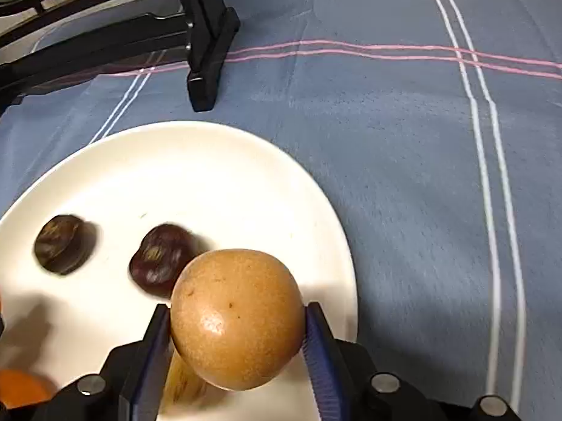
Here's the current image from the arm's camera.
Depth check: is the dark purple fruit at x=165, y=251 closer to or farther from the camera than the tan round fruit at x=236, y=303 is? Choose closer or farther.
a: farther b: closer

a

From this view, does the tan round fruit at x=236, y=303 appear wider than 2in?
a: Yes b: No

b

